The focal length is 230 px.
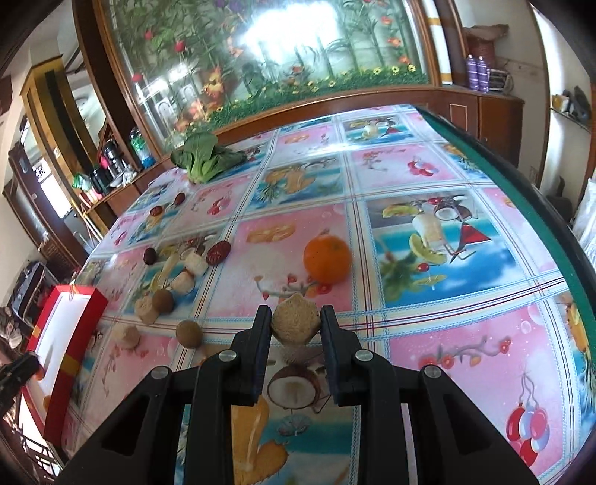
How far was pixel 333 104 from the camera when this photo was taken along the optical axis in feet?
3.267

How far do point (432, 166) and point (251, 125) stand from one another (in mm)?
1119

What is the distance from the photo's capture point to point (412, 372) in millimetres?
70

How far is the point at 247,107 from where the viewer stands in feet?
3.654

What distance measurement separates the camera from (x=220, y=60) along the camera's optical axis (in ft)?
2.958

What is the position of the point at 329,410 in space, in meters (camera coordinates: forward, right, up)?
(0.106, 0.019, -0.089)

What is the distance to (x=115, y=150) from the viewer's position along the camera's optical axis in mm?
1300

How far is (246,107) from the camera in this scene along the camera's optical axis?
111.5 centimetres

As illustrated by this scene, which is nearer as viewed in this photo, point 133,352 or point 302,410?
point 302,410

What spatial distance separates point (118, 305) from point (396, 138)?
0.506 meters

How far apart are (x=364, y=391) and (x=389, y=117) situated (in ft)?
1.622

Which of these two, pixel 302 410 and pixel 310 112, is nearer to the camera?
pixel 302 410

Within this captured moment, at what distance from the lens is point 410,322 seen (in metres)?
0.129

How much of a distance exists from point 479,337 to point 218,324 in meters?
0.192

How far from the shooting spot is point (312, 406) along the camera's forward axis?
0.363 ft

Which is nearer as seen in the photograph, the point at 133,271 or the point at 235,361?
the point at 235,361

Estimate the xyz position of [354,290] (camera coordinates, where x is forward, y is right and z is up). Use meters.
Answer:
(0.161, 0.043, -0.027)

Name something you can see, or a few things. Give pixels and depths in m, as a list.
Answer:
- counter [429, 335]: 0.117 m
